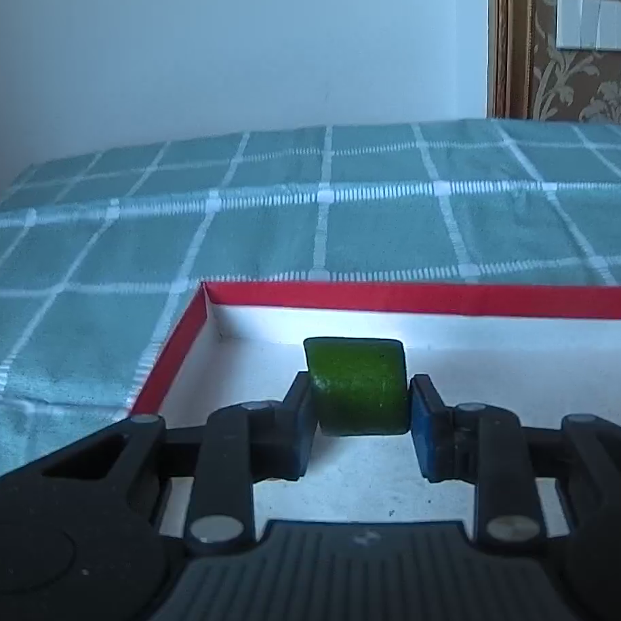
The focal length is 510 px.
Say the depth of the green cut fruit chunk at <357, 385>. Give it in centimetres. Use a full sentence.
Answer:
The z-distance from the camera to the green cut fruit chunk at <357, 385> is 13.4 centimetres.
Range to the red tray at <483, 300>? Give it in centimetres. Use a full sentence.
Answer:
The red tray at <483, 300> sits 23.1 centimetres from the camera.
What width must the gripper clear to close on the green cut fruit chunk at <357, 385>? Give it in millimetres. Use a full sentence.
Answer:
The width of the green cut fruit chunk at <357, 385> is 26 millimetres.
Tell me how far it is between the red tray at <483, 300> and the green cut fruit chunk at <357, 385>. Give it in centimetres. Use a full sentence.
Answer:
A string stretched from the red tray at <483, 300> to the green cut fruit chunk at <357, 385> would measure 11.4 centimetres.
